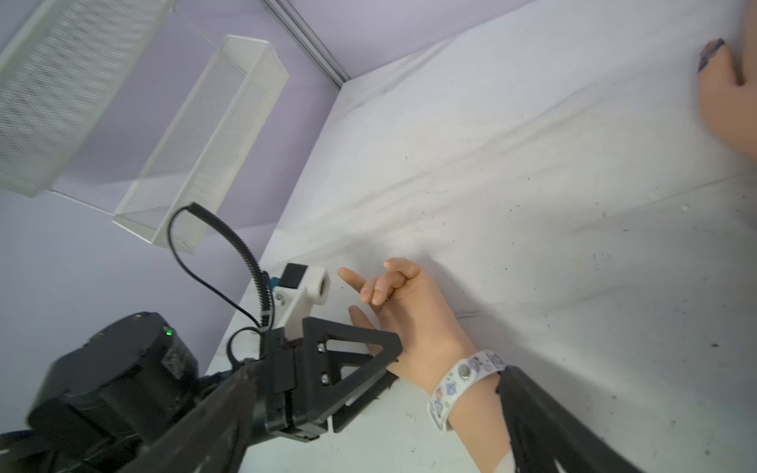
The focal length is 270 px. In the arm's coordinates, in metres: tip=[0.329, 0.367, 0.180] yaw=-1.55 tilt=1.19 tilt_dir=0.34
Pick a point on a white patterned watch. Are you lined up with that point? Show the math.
White patterned watch: at (485, 363)
Spot straight below the gripper: (489, 405)
Error right in the image ≈ 0.001 m
Error up in the image ≈ 0.024 m
Image right, in the arm's axes = (cos(yaw), sin(yaw)) = (cos(-1.55), sin(-1.55)) = (0.021, -1.000)
Image up, in the arm's axes = (-sin(yaw), cos(yaw)) = (1.000, 0.021)
Move = error right · image right + error up · image up = 0.001 · (0.021, -1.000) + 0.024 · (1.000, 0.021) = (0.024, 0.000) m
Target = tip + move = (0.329, 0.367) + (0.024, 0.000) = (0.353, 0.367) m
Distance to move = √(0.024² + 0.000²) = 0.024 m
Lined up (within 0.02 m)? 0.024 ≥ 0.02, so no
